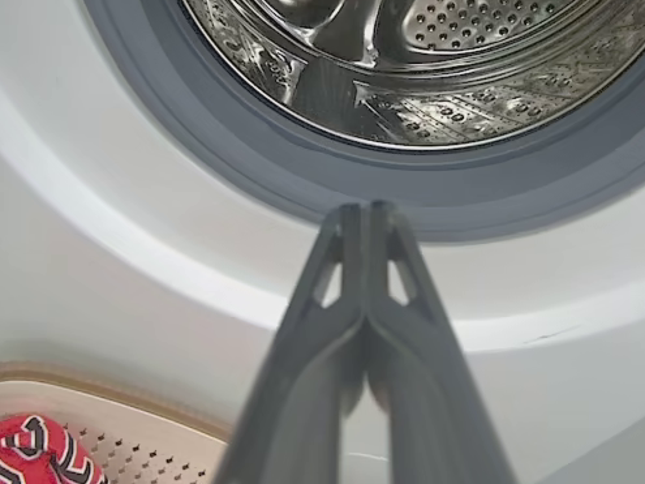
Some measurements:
Question: Give me the depth of the spot at pixel (188, 195). Give it in cm. Digits only.
Answer: 40.1

Question: From the spot at pixel (179, 178), how far is the spot at pixel (630, 471)? Give it in cm. Digits only.
Answer: 79.7

Question: How far back from the lens is the spot at pixel (179, 178)? Give it in cm. Digits only.
Answer: 39.3

Question: Range to the spot at pixel (59, 43)? Give it in cm. Digits only.
Answer: 34.6

Question: Identify whichever of the spot at pixel (588, 294) and the spot at pixel (630, 471) lies farther from the camera.
Answer: spot at pixel (630, 471)

Question: Tell me how far into the scene the spot at pixel (117, 210) sits, measured from the camera. Give it in cm. Digits only.
Answer: 41.5

